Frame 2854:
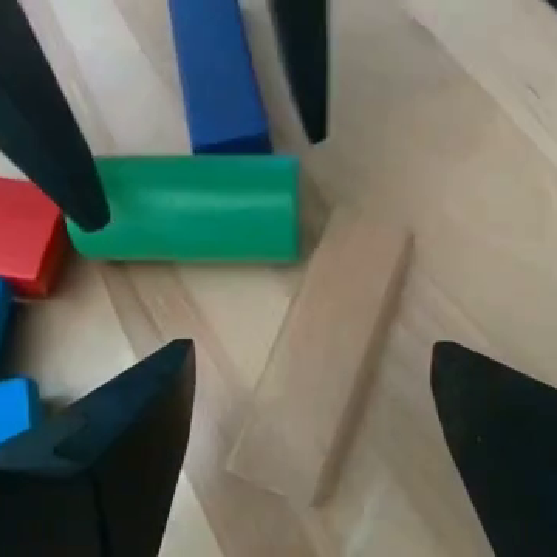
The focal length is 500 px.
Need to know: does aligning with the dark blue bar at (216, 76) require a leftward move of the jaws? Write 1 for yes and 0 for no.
1

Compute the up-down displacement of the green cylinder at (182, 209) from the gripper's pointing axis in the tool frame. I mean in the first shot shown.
Up by 0.029 m

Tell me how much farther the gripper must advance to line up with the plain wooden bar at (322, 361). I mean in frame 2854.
0.023 m

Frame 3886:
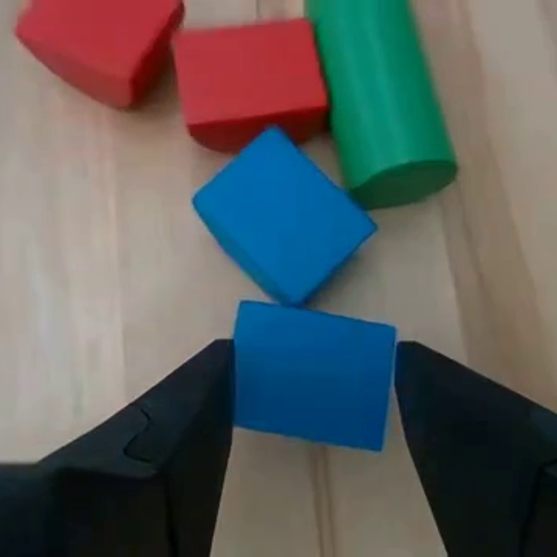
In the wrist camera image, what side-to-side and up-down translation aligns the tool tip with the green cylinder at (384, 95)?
Right by 0.018 m / up by 0.057 m

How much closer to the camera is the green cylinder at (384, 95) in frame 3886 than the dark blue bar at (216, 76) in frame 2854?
0.035 m

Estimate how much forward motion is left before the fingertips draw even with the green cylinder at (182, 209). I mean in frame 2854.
0.033 m

